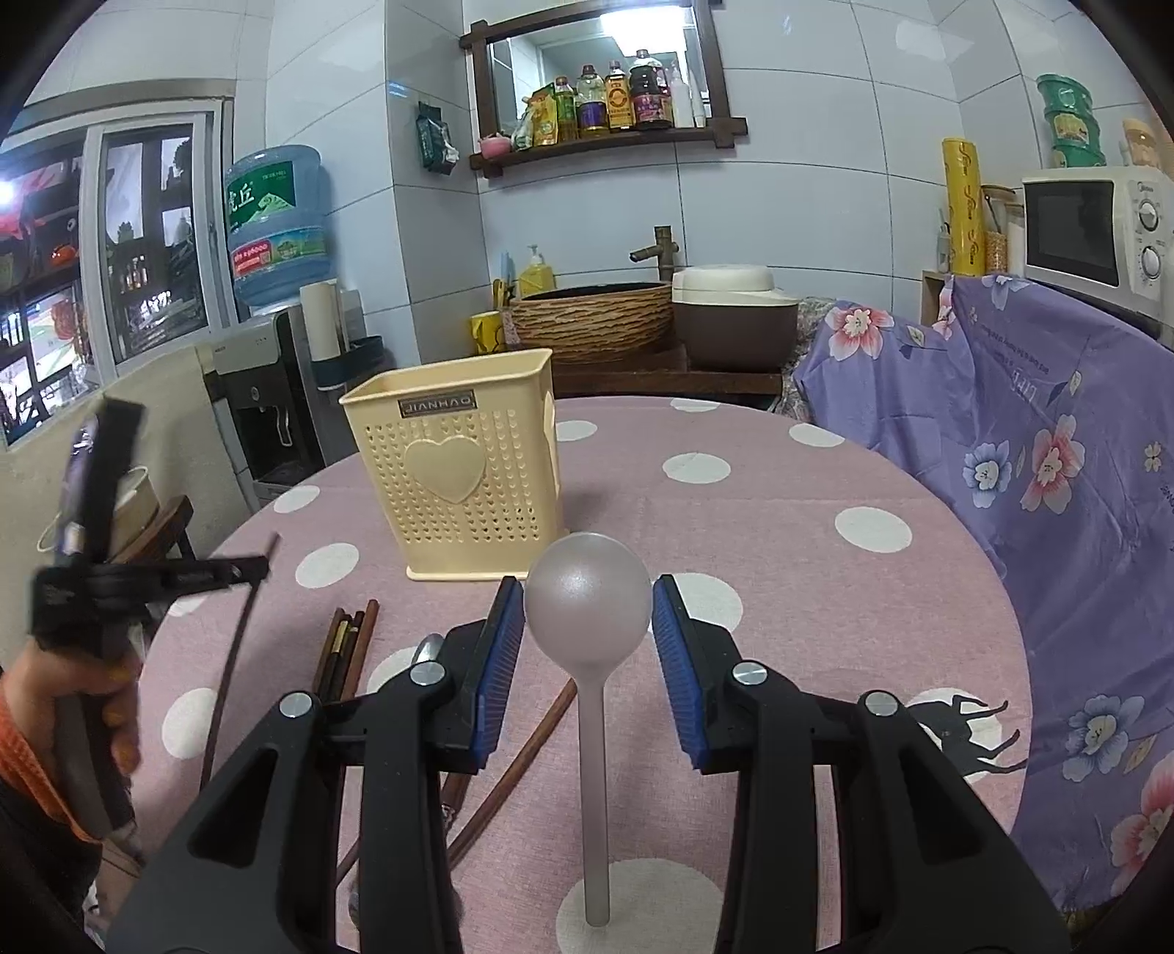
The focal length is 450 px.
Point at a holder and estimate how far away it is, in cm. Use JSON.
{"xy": [455, 492], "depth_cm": 29.6}
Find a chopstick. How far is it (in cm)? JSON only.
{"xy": [235, 653], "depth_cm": 25.8}
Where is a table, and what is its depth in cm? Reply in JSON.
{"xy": [808, 551], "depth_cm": 31.5}
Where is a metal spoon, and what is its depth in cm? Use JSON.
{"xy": [588, 602], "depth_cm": 12.4}
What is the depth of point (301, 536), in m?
0.413
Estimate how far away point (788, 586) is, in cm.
28.6
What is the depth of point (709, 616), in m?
0.274
